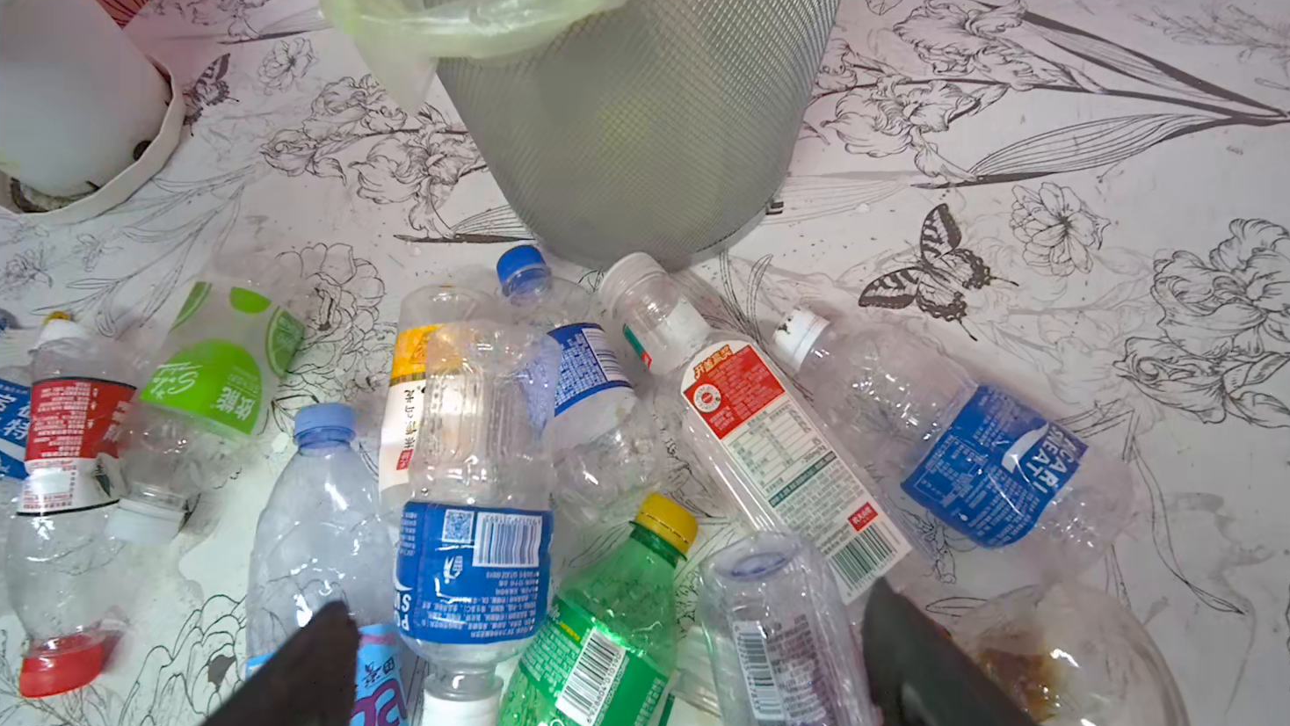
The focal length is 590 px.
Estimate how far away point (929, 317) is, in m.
0.358
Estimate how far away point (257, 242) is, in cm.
44.6
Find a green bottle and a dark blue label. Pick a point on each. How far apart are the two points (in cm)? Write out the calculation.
Green bottle: pixel (586, 687), depth ~ 24.6 cm
Dark blue label: pixel (1003, 460), depth ~ 26.3 cm
Offset across the image ~ 20.2 cm
Depth offset = 26.3 - 24.6 = 1.7 cm
Distance = sqrt(offset across the image**2 + depth offset**2) = sqrt(20.2**2 + 1.7**2) = 20.3 cm
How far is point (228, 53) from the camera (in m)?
0.545
